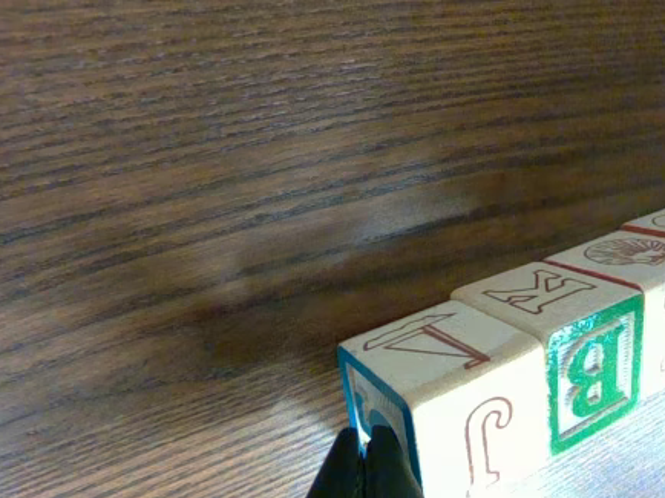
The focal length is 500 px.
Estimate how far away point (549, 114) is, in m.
0.12
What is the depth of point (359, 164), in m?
0.10
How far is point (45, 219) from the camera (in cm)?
7.8
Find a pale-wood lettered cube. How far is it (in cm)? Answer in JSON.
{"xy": [440, 373], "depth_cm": 9.0}
